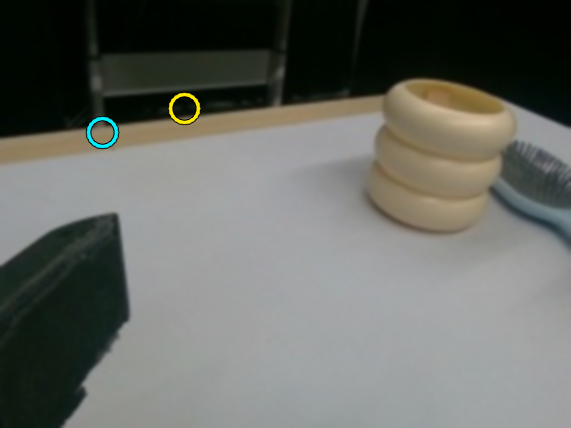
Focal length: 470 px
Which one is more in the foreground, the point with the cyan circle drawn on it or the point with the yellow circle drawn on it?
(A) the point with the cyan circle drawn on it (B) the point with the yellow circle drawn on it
A
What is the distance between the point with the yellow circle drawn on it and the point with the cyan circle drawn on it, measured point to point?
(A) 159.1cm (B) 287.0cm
A
